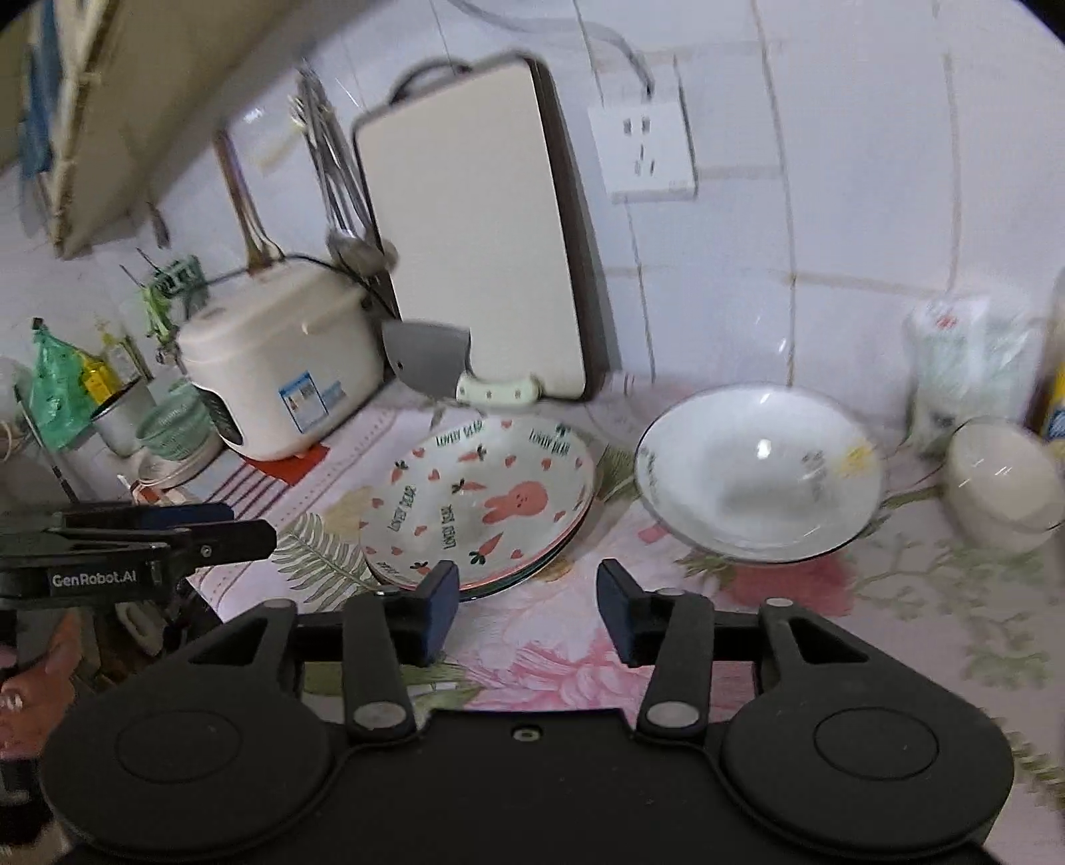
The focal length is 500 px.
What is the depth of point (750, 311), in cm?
42.3
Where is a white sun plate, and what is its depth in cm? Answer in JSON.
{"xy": [759, 476], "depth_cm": 38.4}
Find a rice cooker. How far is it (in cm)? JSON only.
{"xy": [279, 372], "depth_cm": 54.4}
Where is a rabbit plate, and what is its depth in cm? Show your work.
Position in the image: (489, 496)
Edge pixels: (370, 568), (586, 446)
Size in pixels = sqrt((586 - 370)^2 + (568 - 446)^2) = 248 px
True size: about 20.1 cm
Depth = focal length * true size / size in pixels = 500 * 20.1 / 248 = 40.5 cm
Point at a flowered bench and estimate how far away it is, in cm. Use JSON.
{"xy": [552, 639], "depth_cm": 32.1}
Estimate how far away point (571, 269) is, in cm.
45.8
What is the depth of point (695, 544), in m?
0.322
